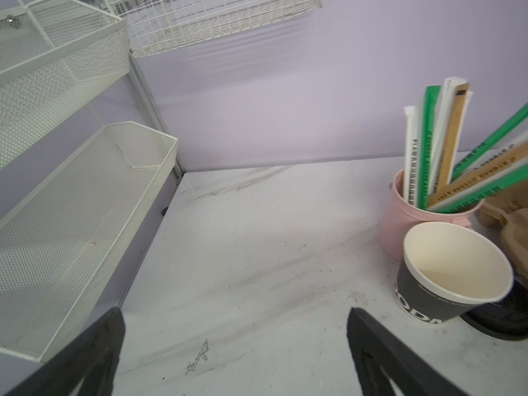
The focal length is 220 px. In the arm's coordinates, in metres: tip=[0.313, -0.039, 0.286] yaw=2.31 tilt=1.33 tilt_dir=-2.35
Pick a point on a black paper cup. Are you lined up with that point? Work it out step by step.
Black paper cup: at (456, 271)
Where the gripper would land if lowered straight down: below the picture
Offset right in the picture ≈ 0.231 m
Offset up in the picture ≈ 0.108 m
Picture right, in the arm's axes = (cos(yaw), sin(yaw)) = (cos(2.31), sin(2.31)) = (-0.674, 0.739)
Picture up, in the arm's axes = (-sin(yaw), cos(yaw)) = (-0.739, -0.674)
Move = offset right * picture right + offset up * picture up = 0.231 * (-0.674, 0.739) + 0.108 * (-0.739, -0.674) = (-0.236, 0.098) m
Target = tip + move = (0.313, -0.039) + (-0.236, 0.098) = (0.077, 0.059) m
Distance to move = sqrt((-0.236)^2 + 0.098^2) = 0.256 m
Lined up (within 0.02 m)? 0.256 >= 0.02, so no
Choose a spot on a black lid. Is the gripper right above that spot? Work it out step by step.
Black lid: at (489, 316)
Where the gripper would land if lowered straight down: below the picture
Offset right in the picture ≈ 0.264 m
Offset up in the picture ≈ 0.075 m
Picture right, in the arm's axes = (cos(yaw), sin(yaw)) = (cos(2.31), sin(2.31)) = (-0.674, 0.739)
Picture up, in the arm's axes = (-sin(yaw), cos(yaw)) = (-0.739, -0.674)
Move = offset right * picture right + offset up * picture up = 0.264 * (-0.674, 0.739) + 0.075 * (-0.739, -0.674) = (-0.233, 0.145) m
Target = tip + move = (0.313, -0.039) + (-0.233, 0.145) = (0.080, 0.106) m
Distance to move = sqrt((-0.233)^2 + 0.145^2) = 0.274 m
Lined up (within 0.02 m)? 0.274 >= 0.02, so no
